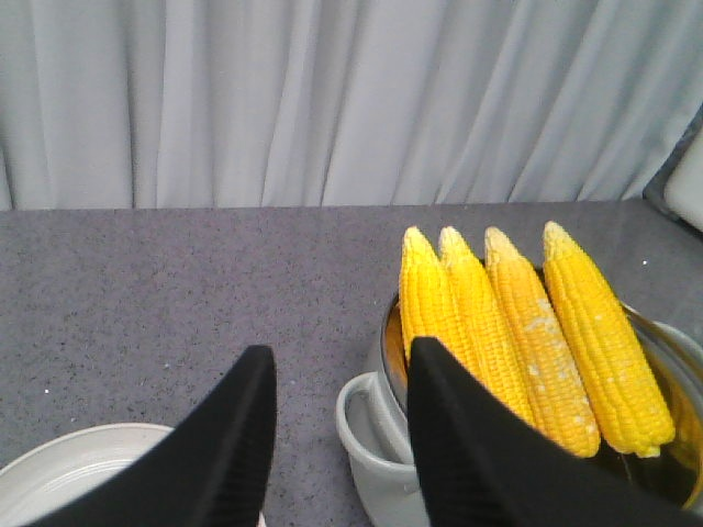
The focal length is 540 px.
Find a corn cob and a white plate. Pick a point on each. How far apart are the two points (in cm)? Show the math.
Corn cob: pixel (631, 411), depth ~ 37.4 cm
White plate: pixel (52, 474), depth ~ 37.7 cm
Gap across the image ~ 39.7 cm
Depth gap = 37.7 - 37.4 = 0.3 cm
Total distance = sqrt(gap across the image**2 + depth gap**2) = sqrt(39.7**2 + 0.3**2) = 39.7 cm
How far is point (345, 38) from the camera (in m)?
0.636
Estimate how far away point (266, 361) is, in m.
0.106
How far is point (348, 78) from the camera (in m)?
0.663
